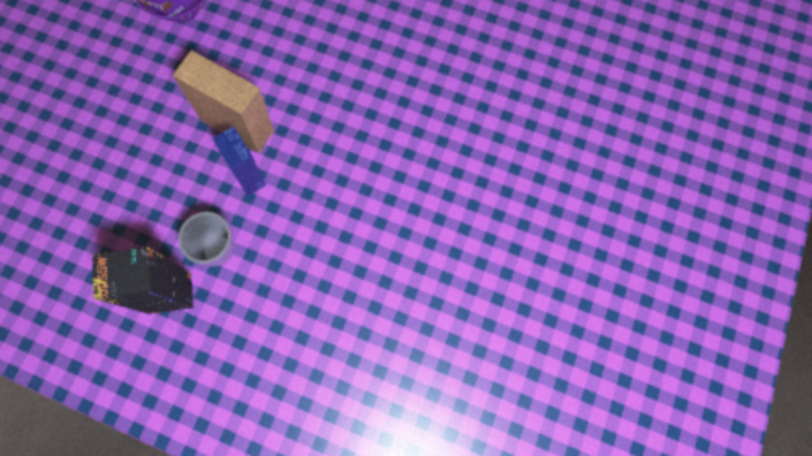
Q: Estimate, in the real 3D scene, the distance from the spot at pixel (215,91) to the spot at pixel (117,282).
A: 19.4 centimetres.
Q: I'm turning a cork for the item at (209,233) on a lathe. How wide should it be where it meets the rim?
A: 4.4 centimetres.
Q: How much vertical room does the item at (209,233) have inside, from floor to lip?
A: 5.5 centimetres.
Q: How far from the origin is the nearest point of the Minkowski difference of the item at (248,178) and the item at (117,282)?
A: 9.8 centimetres.
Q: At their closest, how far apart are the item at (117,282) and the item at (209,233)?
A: 1.1 centimetres.
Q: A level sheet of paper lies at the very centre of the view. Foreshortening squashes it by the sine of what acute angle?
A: 75 degrees.
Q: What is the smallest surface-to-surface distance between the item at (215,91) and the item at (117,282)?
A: 14.5 centimetres.
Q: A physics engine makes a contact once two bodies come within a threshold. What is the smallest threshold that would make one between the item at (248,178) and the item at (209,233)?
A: 3.9 centimetres.
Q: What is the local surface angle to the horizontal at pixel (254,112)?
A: 90 degrees.
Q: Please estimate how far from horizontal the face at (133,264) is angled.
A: 0 degrees.
